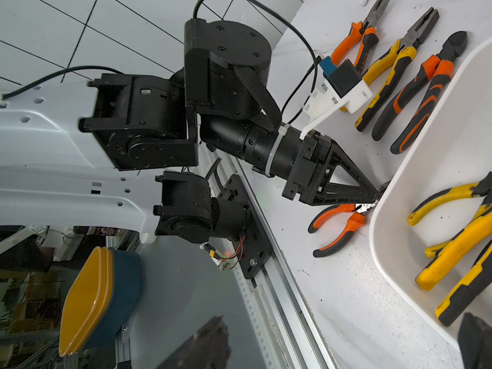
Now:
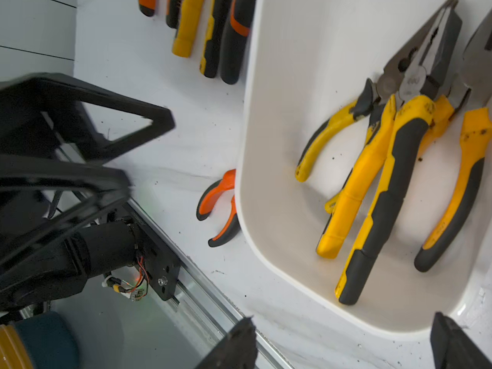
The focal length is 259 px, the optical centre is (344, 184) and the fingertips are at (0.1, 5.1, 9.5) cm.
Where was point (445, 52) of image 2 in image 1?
out of view
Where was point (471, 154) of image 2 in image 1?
out of view
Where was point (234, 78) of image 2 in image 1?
[378, 137]
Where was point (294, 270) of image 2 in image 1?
[402, 285]
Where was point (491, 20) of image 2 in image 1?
out of view
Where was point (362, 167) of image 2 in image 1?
[474, 230]
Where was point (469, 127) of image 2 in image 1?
out of view
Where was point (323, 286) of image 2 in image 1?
[423, 305]
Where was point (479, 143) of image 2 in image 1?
out of view
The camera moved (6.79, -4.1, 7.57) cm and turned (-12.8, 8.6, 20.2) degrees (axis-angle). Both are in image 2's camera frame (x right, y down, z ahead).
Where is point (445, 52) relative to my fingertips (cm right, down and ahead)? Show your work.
In image 1: out of view, so can't triangulate
Estimated depth ≈ 14.8 cm
Right of the camera ≈ 5.8 cm
Down from the camera ≈ -7.0 cm
From the fingertips = (right, down, depth) − fingertips = (5.8, -7.0, 14.8) − (0.1, 5.1, 9.5) = (5.7, -12.1, 5.3) cm
Between the fingers? no
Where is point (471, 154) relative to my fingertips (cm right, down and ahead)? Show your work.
In image 1: out of view, so can't triangulate
Estimated depth ≈ 15.6 cm
Right of the camera = (x − centre x) × depth ÷ focal length = (471 − 344) × 15.6 ÷ 259 = 7.6 cm
Down from the camera = (y − centre y) × depth ÷ focal length = (154 − 184) × 15.6 ÷ 259 = -1.8 cm
From the fingertips = (right, down, depth) − fingertips = (7.6, -1.8, 15.6) − (0.1, 5.1, 9.5) = (7.5, -6.9, 6.1) cm
Between the fingers? no
